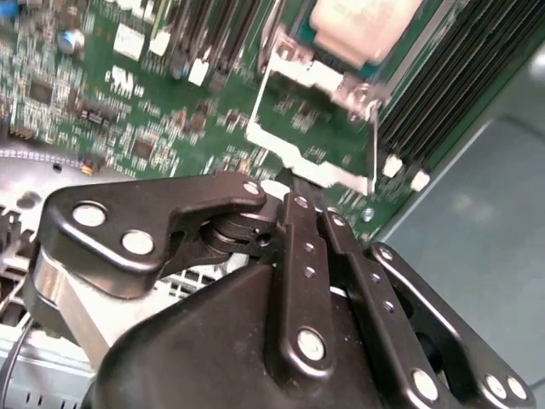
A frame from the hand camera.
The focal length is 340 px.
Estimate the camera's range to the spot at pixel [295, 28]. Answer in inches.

6.3

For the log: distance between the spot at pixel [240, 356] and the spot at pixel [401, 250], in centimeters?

17.2

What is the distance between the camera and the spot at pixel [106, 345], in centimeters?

6.1

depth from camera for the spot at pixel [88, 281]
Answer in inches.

2.7

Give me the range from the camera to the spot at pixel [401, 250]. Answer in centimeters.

21.0

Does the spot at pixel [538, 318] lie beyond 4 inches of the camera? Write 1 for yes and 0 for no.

1

